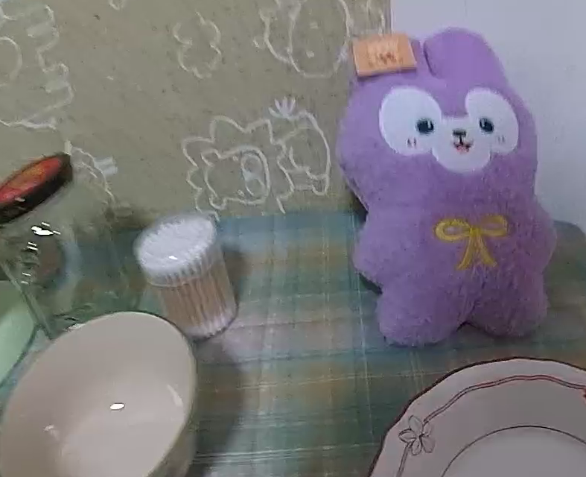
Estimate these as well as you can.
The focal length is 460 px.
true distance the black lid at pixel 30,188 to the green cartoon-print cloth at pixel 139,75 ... 135 mm
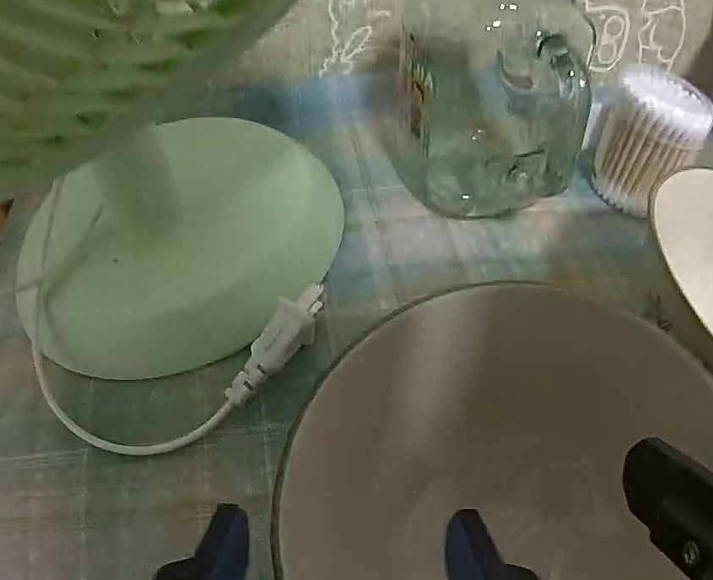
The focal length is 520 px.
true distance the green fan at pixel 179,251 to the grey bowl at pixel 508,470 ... 159 mm
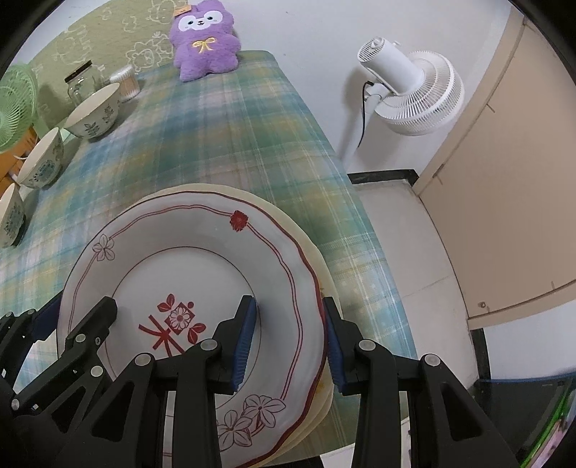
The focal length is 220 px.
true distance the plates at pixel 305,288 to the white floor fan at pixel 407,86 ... 566 mm
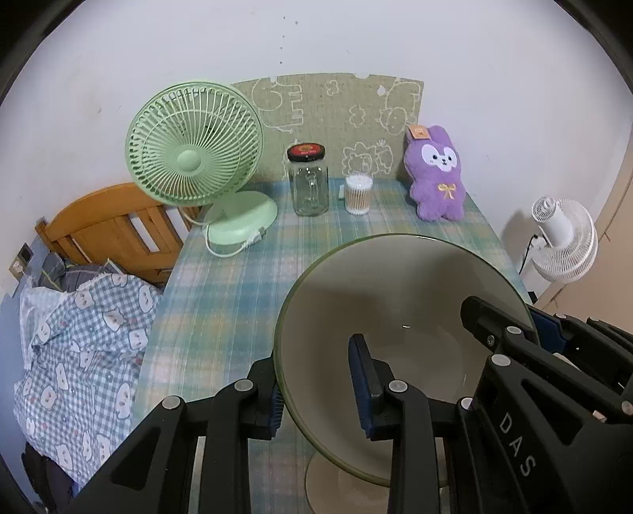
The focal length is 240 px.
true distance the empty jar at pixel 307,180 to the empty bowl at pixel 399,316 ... 351 mm
